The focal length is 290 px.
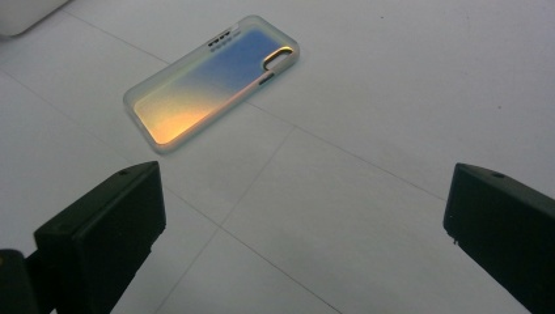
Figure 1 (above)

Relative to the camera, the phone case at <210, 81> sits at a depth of 249 mm.
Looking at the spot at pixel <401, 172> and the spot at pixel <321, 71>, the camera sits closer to the spot at pixel <401, 172>.
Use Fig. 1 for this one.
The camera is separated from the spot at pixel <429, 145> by 199 mm.
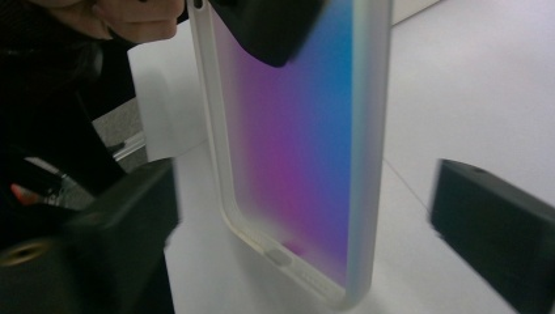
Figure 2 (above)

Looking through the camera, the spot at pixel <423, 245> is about 190 mm away.
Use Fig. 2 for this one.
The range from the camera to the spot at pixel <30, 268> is 49 mm.
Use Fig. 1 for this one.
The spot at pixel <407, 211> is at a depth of 181 mm.
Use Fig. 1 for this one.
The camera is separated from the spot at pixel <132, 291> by 178 mm.
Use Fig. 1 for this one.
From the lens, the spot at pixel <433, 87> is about 221 mm away.
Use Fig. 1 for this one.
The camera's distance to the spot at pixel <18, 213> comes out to 212 mm.
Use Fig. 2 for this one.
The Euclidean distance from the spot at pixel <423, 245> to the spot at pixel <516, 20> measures 237 mm.
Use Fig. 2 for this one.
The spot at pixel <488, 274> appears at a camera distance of 68 mm.
